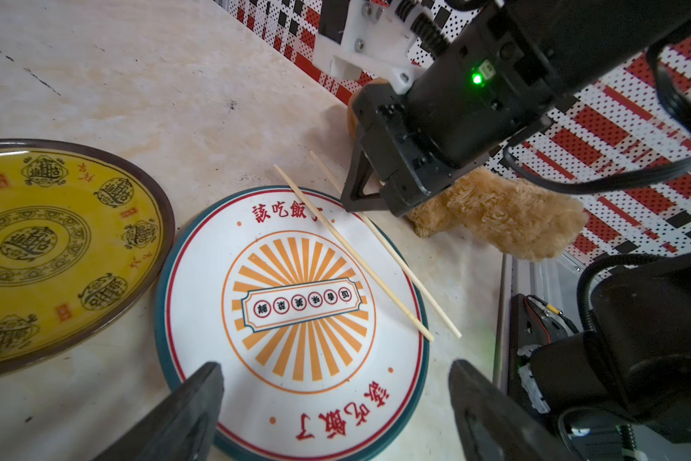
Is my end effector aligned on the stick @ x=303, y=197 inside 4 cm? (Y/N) Y
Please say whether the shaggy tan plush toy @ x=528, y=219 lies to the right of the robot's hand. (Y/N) Y
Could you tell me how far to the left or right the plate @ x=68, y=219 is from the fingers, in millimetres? 179 mm left, more or less.
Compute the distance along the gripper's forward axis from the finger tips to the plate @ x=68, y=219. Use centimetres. About 9.5 cm, forward only.
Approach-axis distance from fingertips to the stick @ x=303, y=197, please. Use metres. 0.174 m forward.
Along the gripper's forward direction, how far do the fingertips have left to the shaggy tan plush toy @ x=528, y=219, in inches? 5.7 in or so.
